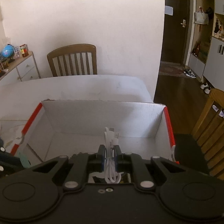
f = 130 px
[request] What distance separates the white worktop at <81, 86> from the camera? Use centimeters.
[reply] About 51.2 cm.
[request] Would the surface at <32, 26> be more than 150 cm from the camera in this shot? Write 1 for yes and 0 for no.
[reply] 0
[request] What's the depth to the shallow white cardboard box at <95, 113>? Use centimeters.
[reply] That's 27.8 cm.
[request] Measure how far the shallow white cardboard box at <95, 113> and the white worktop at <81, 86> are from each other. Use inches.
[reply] Somewhere around 10.7 in.
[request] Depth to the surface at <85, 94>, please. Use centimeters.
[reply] I'd estimate 46.6 cm.
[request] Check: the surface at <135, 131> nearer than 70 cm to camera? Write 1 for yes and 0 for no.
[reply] 1
